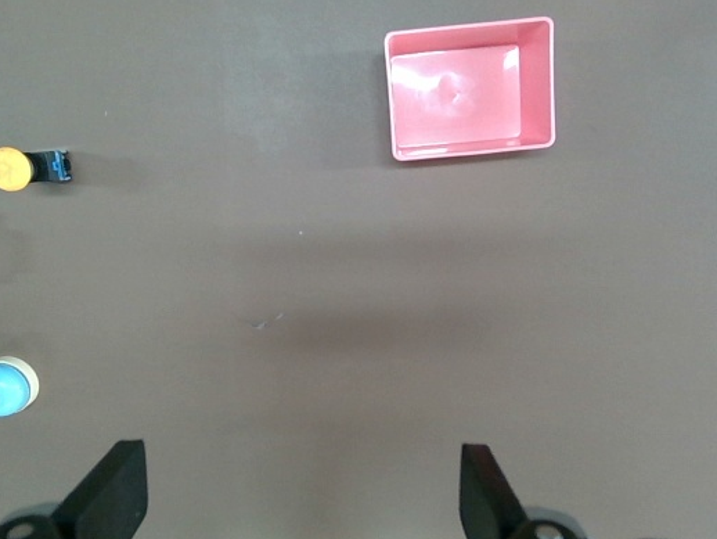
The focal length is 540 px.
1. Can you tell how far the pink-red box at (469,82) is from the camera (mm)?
531 millimetres
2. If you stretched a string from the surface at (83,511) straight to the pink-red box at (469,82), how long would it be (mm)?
510 millimetres
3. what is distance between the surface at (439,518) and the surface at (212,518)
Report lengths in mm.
271 millimetres
